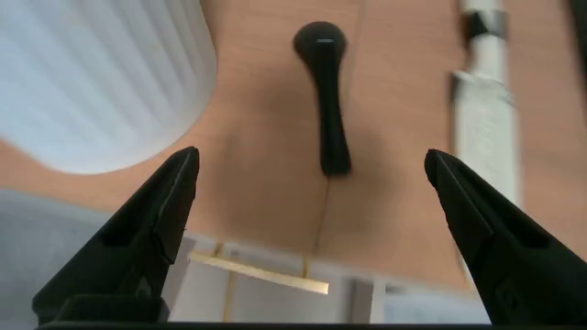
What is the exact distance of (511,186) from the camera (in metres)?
0.21

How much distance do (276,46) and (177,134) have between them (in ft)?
0.39

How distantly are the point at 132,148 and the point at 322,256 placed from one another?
5.67 inches

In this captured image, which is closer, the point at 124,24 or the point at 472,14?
the point at 124,24

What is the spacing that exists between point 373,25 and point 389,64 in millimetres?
51

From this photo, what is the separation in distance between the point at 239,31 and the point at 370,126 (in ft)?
0.48

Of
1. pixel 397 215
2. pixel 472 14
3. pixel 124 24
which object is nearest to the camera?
pixel 124 24

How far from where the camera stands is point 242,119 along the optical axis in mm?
231

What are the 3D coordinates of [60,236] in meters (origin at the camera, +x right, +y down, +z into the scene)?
(-0.738, 0.229, 0.952)

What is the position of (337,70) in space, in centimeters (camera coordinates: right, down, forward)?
(3.7, -7.8, 24.4)

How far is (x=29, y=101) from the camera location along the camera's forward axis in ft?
0.48

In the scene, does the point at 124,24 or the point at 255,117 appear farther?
the point at 255,117

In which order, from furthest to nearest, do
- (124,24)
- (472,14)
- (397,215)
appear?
(472,14) > (397,215) > (124,24)

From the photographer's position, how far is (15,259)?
932 mm

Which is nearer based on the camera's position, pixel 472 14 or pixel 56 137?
pixel 56 137

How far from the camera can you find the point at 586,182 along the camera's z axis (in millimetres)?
214

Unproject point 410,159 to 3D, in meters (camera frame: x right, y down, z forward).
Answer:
(0.086, -0.004, 0.217)

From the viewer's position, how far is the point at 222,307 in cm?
55.1

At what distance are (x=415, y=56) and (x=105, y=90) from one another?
0.782 feet

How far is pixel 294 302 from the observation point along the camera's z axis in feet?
1.81

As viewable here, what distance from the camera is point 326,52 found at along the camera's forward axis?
0.805 feet

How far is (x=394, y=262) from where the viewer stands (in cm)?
18.8

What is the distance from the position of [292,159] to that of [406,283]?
0.359ft
